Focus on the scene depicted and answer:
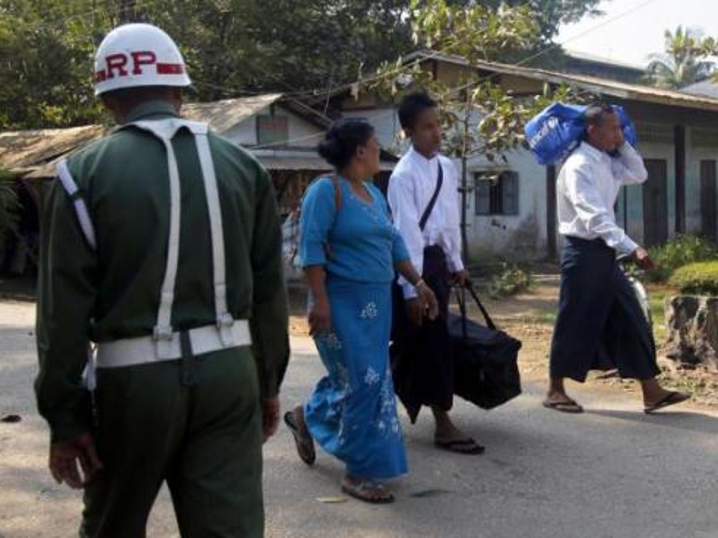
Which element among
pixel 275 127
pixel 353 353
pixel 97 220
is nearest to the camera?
pixel 97 220

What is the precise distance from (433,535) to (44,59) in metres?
18.2

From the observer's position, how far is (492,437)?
5.44 metres

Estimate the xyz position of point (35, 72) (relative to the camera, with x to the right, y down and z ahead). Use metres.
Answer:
(-6.45, -3.93, 20.37)

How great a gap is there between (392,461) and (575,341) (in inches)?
75.1

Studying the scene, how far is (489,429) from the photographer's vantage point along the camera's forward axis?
18.5 ft

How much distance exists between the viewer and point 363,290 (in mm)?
4313

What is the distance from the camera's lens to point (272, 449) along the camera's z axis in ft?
17.0

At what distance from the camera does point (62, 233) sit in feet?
8.07

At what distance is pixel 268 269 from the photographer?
2822 mm

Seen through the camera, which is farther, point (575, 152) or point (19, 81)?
point (19, 81)

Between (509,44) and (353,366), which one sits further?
(509,44)

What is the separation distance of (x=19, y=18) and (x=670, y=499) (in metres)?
18.8

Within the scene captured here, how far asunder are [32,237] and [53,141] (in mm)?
1897

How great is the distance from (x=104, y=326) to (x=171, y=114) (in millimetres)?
586

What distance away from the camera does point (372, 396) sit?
4.29 metres

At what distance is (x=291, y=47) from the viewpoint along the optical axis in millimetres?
20760

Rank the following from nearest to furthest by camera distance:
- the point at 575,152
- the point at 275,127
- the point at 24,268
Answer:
1. the point at 575,152
2. the point at 275,127
3. the point at 24,268

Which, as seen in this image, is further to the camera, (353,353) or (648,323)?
(648,323)

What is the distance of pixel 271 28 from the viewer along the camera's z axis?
20.5 meters

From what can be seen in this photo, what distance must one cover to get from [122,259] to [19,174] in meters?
14.9

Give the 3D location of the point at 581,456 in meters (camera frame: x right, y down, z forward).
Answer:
(1.11, 0.94, 5.04)

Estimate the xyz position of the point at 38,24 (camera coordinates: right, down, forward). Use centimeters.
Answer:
(-632, -484, 2015)
